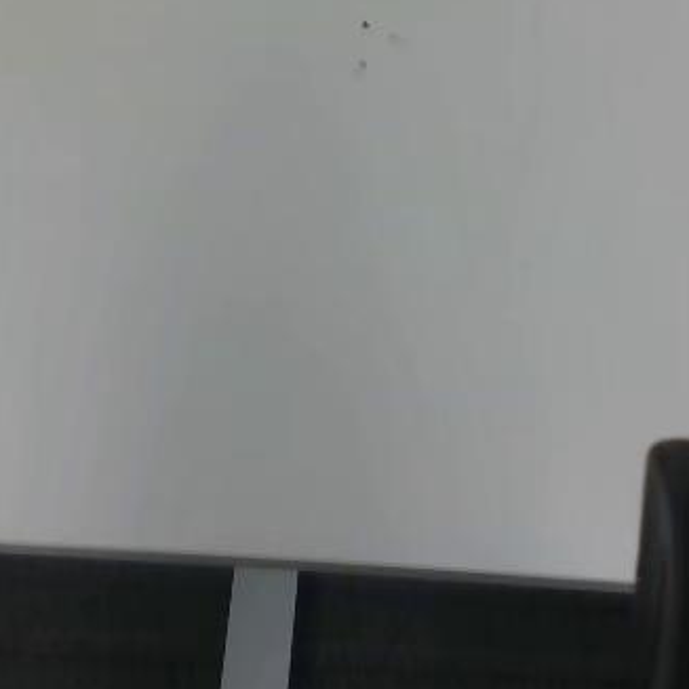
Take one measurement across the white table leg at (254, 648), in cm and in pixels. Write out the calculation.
Physical size: about 5.7 cm
Opposite edges: (226, 646), (289, 652)
Apparent size = sqrt((289 - 226)^2 + (652 - 646)^2) = 63 px
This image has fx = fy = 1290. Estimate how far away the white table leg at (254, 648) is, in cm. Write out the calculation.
Distance from the camera = focal length * physical size / apparent size = 1290 * 5.7 / 63 = 116.7 cm
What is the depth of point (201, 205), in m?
0.524
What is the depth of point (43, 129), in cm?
54.1
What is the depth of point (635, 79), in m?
0.547
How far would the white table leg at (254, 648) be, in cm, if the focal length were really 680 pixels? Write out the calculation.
Distance from the camera = focal length * physical size / apparent size = 680 * 5.7 / 63 = 61.5 cm
